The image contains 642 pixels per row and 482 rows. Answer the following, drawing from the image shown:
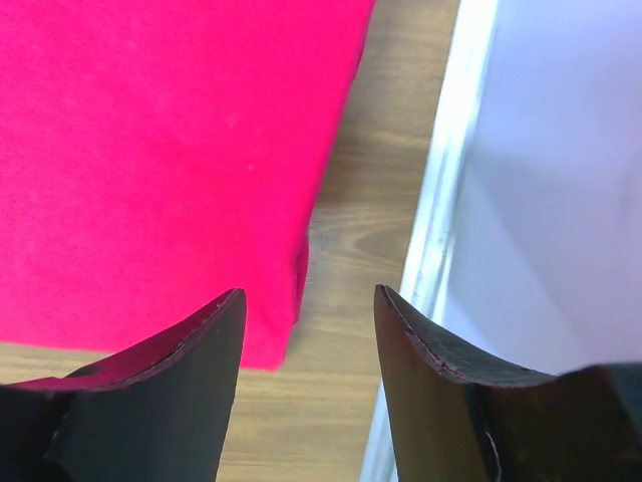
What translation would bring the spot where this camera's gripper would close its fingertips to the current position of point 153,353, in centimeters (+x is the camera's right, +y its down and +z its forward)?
(-3.1, 0.4, -6.4)

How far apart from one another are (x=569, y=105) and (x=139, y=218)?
206mm

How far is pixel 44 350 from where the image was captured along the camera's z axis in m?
0.24

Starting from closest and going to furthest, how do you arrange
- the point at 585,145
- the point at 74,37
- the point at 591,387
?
the point at 591,387 < the point at 585,145 < the point at 74,37

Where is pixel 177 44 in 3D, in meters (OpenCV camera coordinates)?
(-0.066, -0.090, 0.177)

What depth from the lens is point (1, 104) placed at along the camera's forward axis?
0.594 ft

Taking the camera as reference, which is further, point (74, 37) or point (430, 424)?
point (74, 37)

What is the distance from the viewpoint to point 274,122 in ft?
0.63

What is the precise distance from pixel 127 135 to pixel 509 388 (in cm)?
20.0

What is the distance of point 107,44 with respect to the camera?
175 mm

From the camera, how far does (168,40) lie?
176mm

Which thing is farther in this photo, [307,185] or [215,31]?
[307,185]

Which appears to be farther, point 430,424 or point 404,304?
point 404,304

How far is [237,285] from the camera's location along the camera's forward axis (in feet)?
0.73

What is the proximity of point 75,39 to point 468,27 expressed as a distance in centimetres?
17.9

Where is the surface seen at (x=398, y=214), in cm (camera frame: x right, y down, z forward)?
(4.2, -1.6, 21.9)

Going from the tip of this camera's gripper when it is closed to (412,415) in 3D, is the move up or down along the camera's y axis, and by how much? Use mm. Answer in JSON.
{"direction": "down", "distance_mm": 19}

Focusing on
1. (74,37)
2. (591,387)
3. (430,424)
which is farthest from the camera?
(74,37)

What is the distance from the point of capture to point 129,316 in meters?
0.22

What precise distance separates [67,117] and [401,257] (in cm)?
18.5

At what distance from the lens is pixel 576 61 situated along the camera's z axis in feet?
0.52

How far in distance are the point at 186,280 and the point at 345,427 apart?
0.493ft

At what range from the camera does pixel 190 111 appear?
188 mm

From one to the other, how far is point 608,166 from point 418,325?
98 mm

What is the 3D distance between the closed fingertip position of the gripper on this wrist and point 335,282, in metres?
0.08

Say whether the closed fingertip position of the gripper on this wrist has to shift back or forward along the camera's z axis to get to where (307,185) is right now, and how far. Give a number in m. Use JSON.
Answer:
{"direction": "forward", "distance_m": 0.056}

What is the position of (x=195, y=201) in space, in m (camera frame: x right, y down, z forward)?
(-0.066, -0.022, 0.205)
